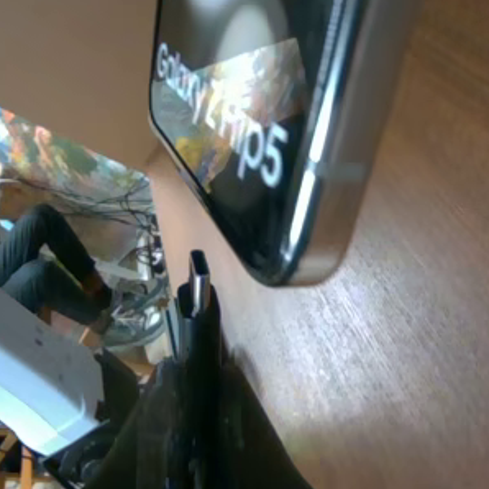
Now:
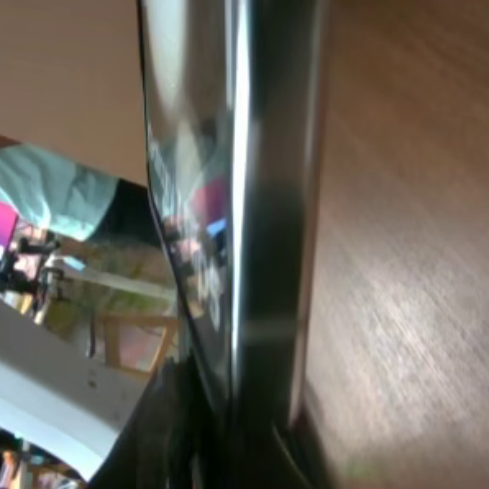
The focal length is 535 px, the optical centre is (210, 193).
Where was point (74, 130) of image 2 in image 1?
[29, 87]
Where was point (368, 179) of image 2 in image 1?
hidden
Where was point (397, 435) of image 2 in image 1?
[336, 414]
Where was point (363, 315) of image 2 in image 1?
[311, 297]
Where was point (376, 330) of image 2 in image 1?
[323, 312]
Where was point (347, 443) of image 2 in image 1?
[285, 420]
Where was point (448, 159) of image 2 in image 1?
[409, 152]
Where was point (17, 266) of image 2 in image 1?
out of view
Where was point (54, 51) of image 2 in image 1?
[15, 1]
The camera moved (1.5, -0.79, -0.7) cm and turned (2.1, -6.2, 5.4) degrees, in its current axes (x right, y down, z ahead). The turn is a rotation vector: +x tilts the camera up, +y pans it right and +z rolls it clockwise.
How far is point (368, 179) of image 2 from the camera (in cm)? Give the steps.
In image 1: hidden, so can't triangulate
Depth ≈ 49.0 cm
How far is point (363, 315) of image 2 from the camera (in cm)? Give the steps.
In image 1: (311, 297)
Lens distortion: small
With the camera's turn undone = (311, 297) rotated by (-2.1, 6.2, -5.4) degrees = (384, 308)
Disparity in x = 384 - 363 = 21 px
Pixels from centre = 384 - 210 = 174 px
Depth = (focal length * move right - pixels from centre * move ahead) / disparity = (535 * 1.5 - 174 * (-0.7)) / 21 = (802.5 - (-121.8)) / 21 = 924.3 / 21 = 44.0 cm
